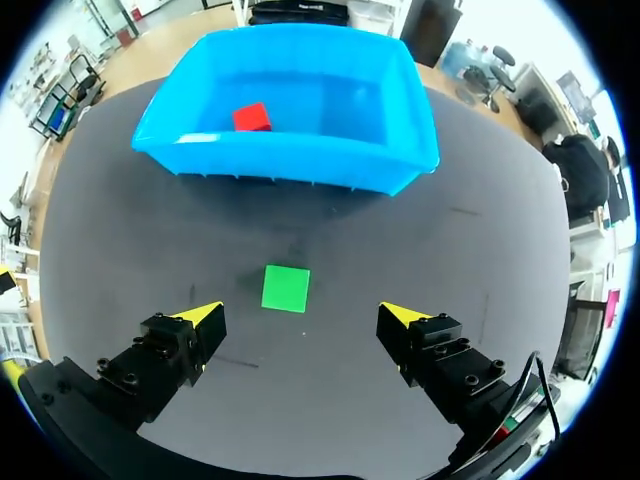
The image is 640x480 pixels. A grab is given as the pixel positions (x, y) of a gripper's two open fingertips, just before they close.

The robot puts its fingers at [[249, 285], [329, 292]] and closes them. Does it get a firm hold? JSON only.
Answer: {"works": true}

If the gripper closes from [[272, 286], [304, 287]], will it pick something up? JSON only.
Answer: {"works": false, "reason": "too_narrow"}

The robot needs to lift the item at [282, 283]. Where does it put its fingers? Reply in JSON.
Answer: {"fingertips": [[256, 284], [322, 290]]}

